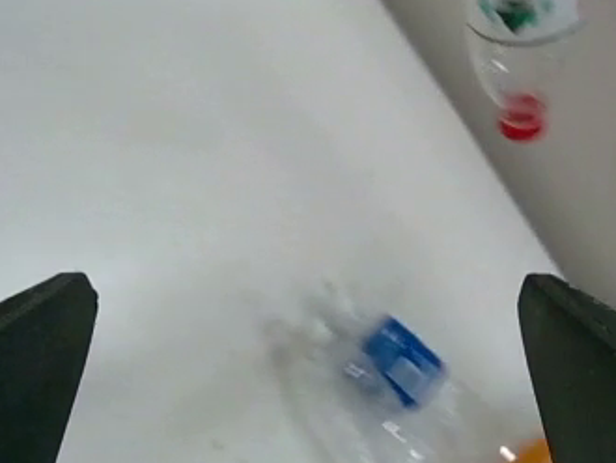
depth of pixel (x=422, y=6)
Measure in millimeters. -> around 1031 mm
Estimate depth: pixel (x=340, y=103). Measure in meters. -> around 0.830 m
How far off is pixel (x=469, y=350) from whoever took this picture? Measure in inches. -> around 30.2 in
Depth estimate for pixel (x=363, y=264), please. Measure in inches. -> around 28.9 in
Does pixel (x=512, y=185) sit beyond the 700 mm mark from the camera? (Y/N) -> Y
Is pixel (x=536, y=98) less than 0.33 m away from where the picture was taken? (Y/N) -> N
